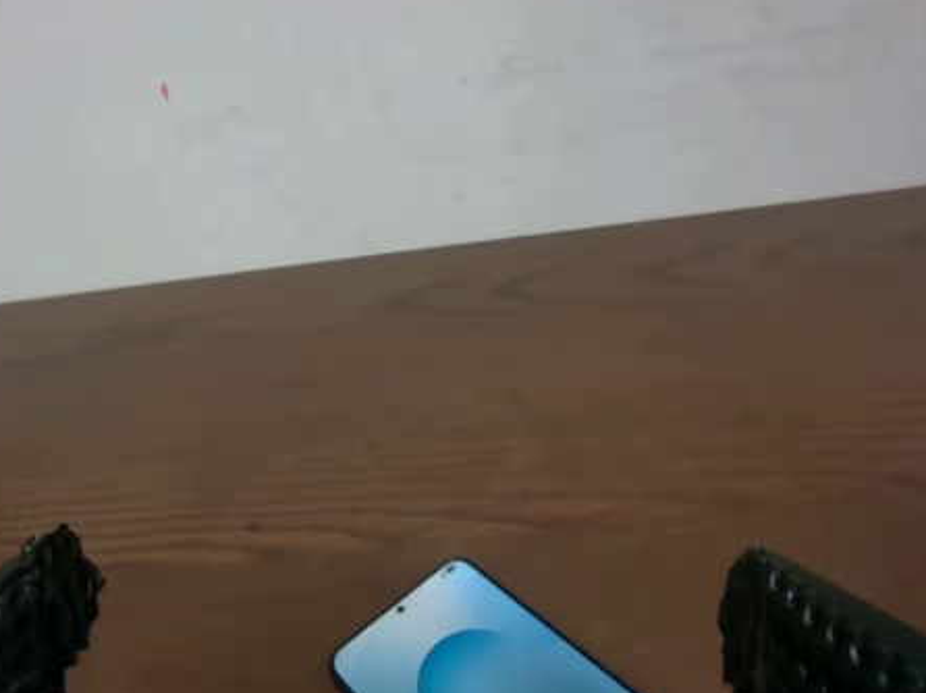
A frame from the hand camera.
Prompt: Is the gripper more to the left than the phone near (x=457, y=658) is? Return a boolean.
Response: True

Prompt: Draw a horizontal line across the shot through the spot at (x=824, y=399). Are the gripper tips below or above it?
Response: Below

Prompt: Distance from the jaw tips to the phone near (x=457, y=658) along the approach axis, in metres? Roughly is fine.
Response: 0.11

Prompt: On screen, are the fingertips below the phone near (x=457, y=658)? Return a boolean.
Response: False

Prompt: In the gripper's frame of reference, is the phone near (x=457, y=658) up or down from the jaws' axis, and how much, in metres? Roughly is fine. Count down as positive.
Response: 0.15

